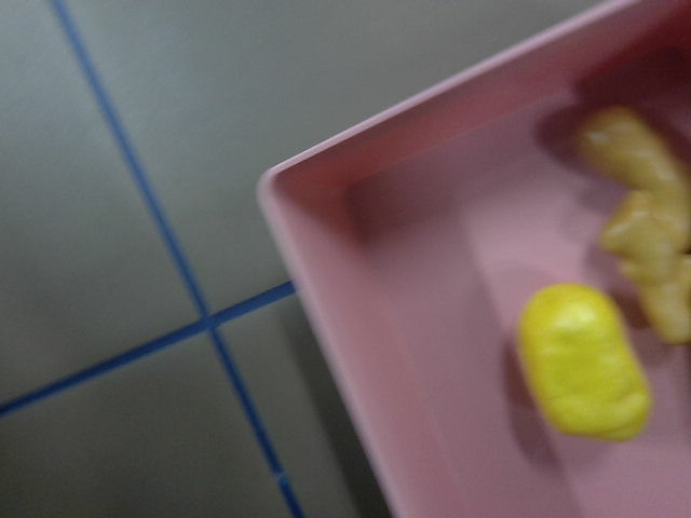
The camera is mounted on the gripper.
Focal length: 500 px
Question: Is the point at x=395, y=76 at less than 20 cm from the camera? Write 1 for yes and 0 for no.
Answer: 0

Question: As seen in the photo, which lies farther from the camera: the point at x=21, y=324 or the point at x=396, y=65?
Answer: The point at x=21, y=324

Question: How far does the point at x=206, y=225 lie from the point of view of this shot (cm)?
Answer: 38.2 cm

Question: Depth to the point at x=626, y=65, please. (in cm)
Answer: 28.8 cm

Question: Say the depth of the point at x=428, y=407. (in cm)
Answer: 34.3 cm

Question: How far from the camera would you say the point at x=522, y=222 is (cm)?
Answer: 31.3 cm

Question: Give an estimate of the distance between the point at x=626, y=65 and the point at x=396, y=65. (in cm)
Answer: 13.5 cm

